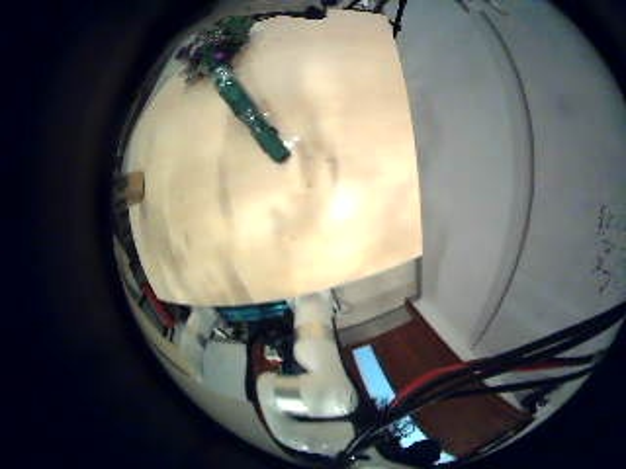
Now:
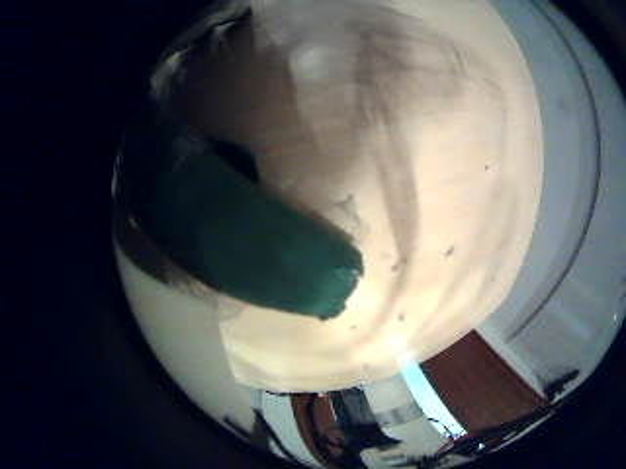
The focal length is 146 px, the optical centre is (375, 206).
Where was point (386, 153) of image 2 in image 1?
[309, 130]
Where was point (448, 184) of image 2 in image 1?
[325, 139]
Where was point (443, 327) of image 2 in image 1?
[339, 219]
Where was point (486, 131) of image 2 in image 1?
[342, 126]
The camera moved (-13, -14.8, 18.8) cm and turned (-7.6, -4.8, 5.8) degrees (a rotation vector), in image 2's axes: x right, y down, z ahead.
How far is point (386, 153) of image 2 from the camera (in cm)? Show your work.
Same point in image 1: (309, 130)
Lens distortion: too large to triangulate
Depth by eye ≈ 5.5 cm
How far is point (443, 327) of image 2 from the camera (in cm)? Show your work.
Same point in image 1: (339, 219)
Lens distortion: too large to triangulate
Depth by eye ≈ 12.9 cm
